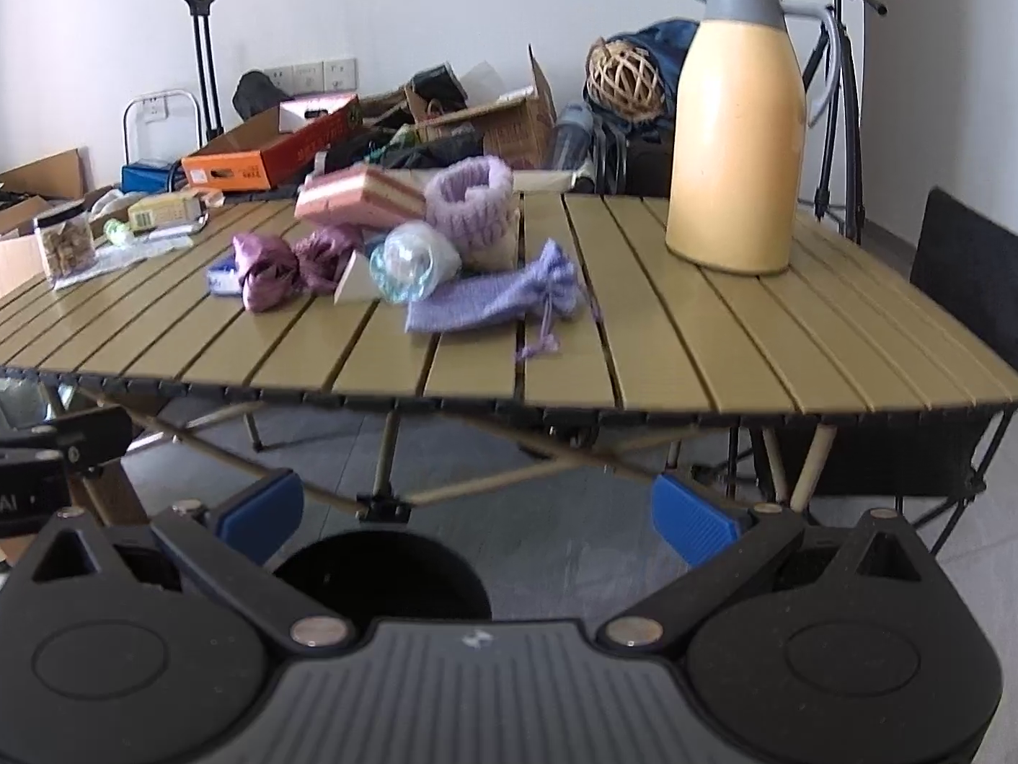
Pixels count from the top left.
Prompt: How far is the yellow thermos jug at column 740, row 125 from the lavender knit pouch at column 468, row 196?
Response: about 265 millimeters

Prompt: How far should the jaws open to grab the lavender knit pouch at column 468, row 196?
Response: about 78 millimeters

